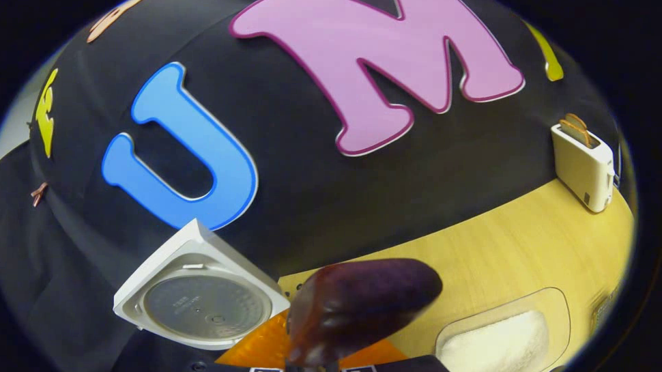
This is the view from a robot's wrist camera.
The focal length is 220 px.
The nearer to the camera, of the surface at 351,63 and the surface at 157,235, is the surface at 351,63.
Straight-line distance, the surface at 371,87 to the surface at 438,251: 0.432 meters.
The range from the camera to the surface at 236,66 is 0.217 meters.
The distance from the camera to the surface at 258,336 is 0.079 meters.
